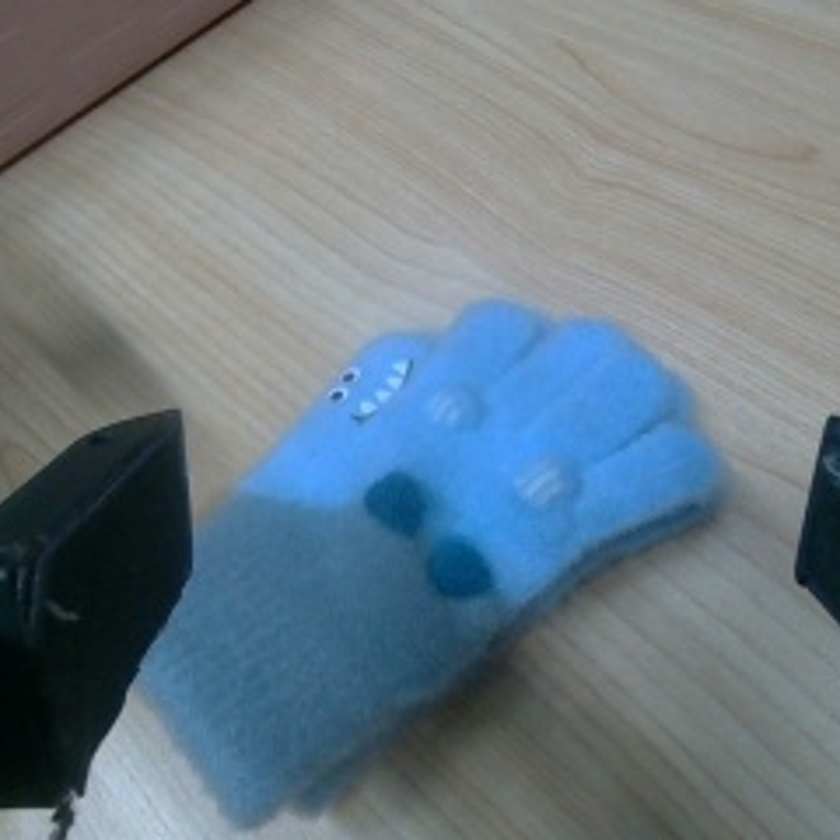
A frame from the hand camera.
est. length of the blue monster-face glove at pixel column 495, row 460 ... 132 mm
